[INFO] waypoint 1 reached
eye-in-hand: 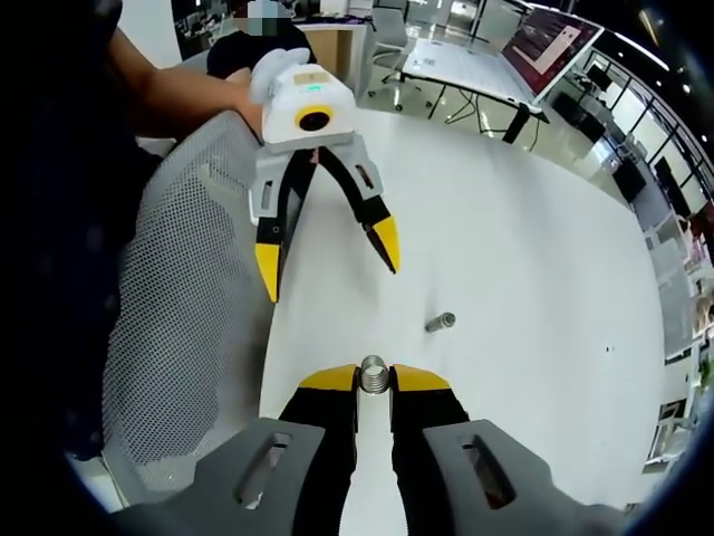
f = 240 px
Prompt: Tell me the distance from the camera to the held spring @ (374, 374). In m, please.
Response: 0.115 m

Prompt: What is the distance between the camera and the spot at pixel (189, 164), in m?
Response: 0.161 m

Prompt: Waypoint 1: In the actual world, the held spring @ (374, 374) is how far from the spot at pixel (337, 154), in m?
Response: 0.174 m

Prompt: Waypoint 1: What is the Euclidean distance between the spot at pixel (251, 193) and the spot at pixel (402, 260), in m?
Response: 0.194 m

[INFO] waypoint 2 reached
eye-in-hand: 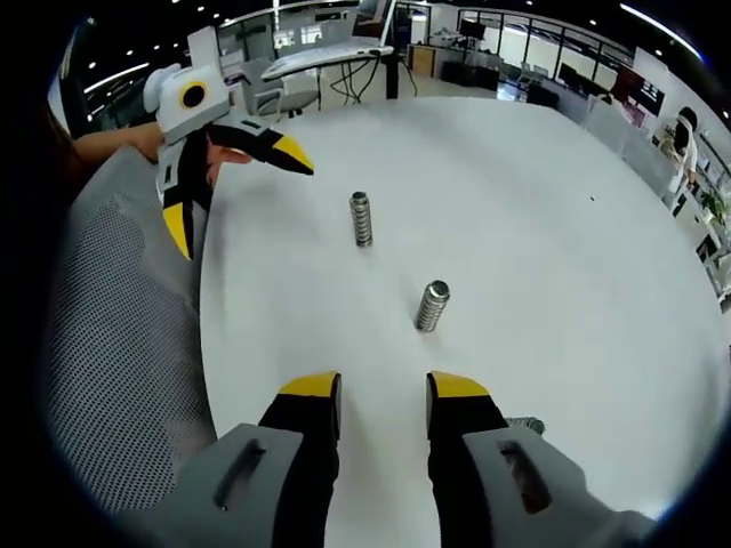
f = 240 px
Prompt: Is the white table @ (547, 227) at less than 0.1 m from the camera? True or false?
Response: false

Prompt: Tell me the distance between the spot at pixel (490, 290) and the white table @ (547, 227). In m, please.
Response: 0.141 m

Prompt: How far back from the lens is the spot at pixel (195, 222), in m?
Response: 0.261 m

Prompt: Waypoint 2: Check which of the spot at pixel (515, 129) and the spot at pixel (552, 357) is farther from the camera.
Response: the spot at pixel (515, 129)

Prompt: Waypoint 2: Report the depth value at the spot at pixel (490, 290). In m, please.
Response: 0.199 m

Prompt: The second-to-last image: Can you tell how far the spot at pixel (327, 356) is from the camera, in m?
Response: 0.242 m

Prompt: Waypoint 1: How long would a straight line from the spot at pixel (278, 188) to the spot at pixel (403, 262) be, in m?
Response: 0.178 m

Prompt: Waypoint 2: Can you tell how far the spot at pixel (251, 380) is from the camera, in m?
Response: 0.160 m

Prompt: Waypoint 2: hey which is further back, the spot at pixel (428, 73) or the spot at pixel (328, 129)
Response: the spot at pixel (428, 73)

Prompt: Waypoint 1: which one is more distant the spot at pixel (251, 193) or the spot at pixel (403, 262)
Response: the spot at pixel (403, 262)

